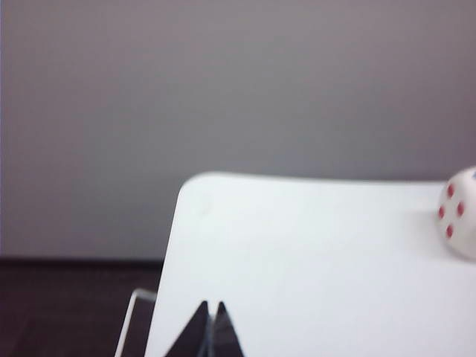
Query: The dice on the left side of the tool?
Result: No.
Query: What is the remaining forward travel for the fingers to reach the dice?
Result: 25.0 cm.
